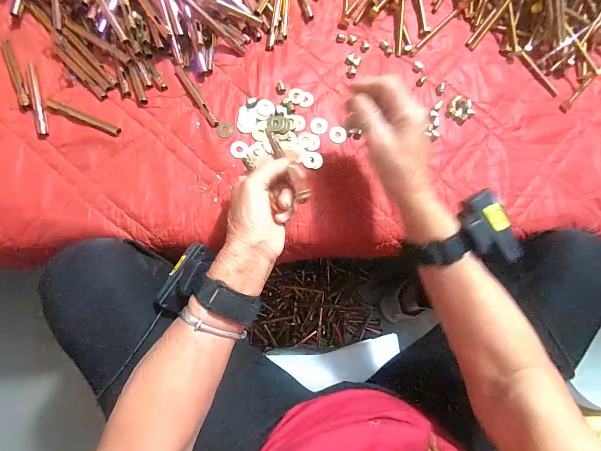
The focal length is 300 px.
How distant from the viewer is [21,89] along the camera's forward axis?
1.157 ft

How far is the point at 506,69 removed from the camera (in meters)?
0.442

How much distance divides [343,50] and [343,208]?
0.223 metres

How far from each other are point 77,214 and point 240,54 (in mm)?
280

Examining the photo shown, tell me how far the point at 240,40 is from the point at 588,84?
1.700ft

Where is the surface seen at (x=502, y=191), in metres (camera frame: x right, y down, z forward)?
(0.273, -0.045, 0.407)

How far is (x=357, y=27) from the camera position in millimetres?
432

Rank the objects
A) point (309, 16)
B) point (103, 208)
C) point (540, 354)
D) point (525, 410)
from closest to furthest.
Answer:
point (525, 410)
point (540, 354)
point (103, 208)
point (309, 16)

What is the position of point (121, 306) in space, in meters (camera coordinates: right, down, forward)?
(-0.180, 0.082, 0.304)

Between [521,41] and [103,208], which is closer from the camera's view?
[103,208]

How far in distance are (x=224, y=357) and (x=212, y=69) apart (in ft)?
1.121

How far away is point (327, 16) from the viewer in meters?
0.422

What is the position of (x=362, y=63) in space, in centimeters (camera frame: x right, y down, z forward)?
(8.6, -22.4, 41.7)

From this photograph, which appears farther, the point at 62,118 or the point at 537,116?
the point at 537,116

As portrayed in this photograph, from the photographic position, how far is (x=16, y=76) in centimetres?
35.4

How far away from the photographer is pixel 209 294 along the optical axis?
274 mm

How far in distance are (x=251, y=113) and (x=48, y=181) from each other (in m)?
0.247

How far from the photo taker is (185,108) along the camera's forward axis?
0.378 metres

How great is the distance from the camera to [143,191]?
0.356 m

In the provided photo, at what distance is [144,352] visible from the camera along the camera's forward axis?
0.286m

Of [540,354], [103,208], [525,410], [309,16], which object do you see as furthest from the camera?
[309,16]

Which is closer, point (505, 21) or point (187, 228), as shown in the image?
point (187, 228)

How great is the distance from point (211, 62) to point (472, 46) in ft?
1.227
